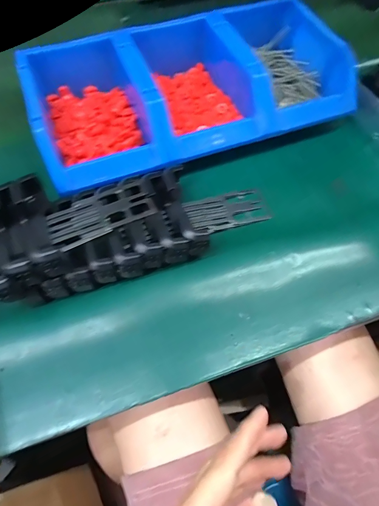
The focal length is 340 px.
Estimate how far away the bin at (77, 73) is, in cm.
38.3
